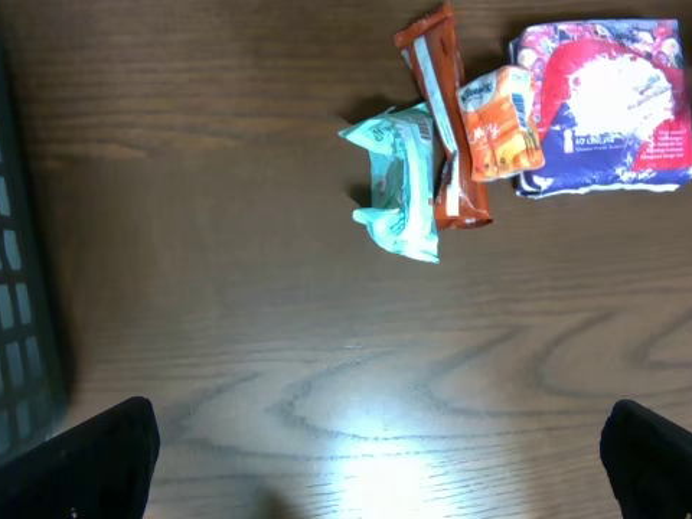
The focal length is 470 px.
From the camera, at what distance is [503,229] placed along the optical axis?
0.383 metres

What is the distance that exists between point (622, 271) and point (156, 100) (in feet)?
1.336

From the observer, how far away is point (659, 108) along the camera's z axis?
1.059ft

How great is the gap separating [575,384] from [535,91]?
9.53 inches

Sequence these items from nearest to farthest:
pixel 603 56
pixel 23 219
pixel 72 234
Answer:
pixel 603 56 → pixel 23 219 → pixel 72 234

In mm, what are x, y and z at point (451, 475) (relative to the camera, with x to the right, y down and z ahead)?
(88, 180, 383)

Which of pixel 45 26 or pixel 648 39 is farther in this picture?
pixel 45 26

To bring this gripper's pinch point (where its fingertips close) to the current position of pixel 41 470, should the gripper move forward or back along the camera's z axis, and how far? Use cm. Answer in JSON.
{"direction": "back", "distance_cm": 2.5}

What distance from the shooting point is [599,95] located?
0.323 m

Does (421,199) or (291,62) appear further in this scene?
(291,62)

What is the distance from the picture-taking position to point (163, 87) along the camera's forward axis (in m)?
0.374

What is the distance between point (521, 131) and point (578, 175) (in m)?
0.057

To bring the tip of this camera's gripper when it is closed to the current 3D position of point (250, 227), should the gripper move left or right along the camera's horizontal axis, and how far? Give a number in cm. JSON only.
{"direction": "left", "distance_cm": 8.1}

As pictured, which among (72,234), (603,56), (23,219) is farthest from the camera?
(72,234)

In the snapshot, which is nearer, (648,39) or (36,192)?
(648,39)

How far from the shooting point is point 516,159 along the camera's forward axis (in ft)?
1.042

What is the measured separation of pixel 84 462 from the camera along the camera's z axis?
0.079 meters

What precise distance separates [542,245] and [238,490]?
1.045ft

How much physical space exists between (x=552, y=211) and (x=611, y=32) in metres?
0.139

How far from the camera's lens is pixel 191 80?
14.75 inches

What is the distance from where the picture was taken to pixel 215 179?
376 millimetres

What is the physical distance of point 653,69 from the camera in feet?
1.060

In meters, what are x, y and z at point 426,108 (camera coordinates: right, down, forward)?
(0.063, -0.119, 0.366)

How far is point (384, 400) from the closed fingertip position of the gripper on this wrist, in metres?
0.298

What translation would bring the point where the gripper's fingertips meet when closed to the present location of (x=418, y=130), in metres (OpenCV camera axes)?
(0.048, -0.129, 0.246)

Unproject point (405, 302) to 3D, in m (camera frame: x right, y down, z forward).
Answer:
(0.049, 0.035, 0.381)

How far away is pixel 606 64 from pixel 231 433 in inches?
15.61
